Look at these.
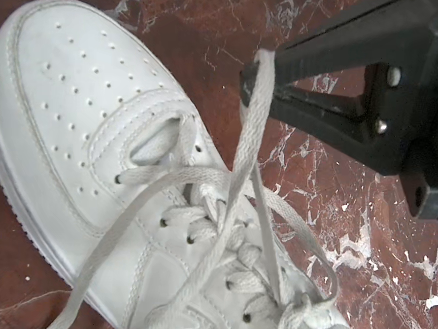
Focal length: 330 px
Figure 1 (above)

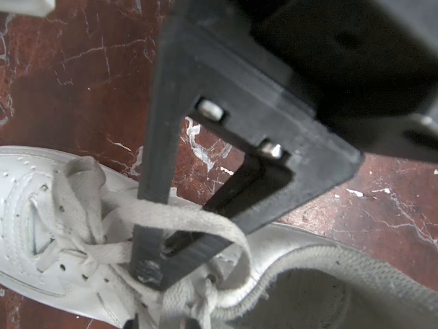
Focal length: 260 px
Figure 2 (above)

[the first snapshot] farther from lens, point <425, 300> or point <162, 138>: point <425, 300>
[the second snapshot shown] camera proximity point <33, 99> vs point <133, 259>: point <133, 259>
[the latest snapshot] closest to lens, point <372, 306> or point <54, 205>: point <54, 205>
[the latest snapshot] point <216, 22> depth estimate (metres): 0.066
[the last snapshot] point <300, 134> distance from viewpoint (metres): 0.078
